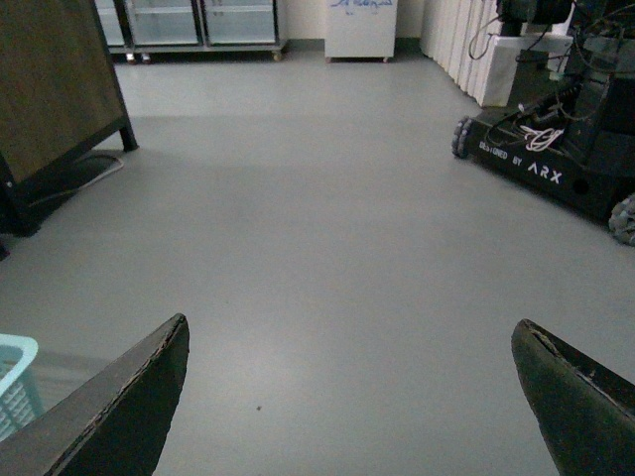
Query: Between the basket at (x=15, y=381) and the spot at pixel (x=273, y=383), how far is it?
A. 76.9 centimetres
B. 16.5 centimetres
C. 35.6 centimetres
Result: C
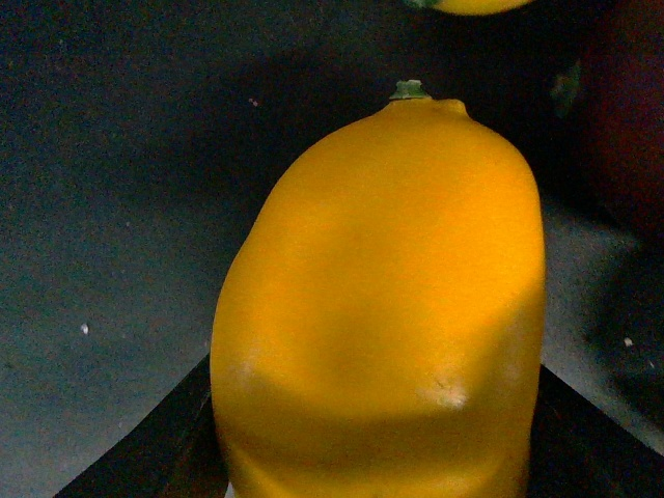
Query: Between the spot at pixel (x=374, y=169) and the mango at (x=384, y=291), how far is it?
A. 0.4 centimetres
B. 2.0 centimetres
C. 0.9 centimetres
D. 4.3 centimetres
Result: B
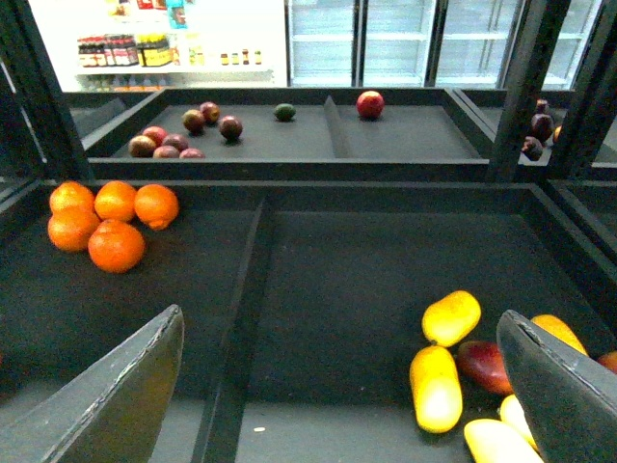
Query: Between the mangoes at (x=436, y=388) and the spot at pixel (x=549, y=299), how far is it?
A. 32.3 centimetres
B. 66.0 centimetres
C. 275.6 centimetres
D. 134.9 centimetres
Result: A
